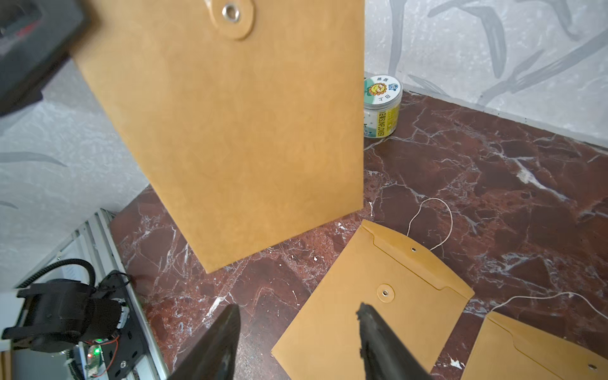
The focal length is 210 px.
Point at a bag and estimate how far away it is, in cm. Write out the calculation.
Location: (236, 131)
Edge pixels: (120, 136), (363, 136)
Apparent size = 363 - 120 = 243 px
Physical size ~ 17.2 cm
Distance from the camera = focal length * physical size / apparent size = 210 * 17.2 / 243 = 14.9 cm
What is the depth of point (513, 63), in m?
0.375
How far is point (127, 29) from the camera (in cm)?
10.7
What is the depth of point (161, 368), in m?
0.358
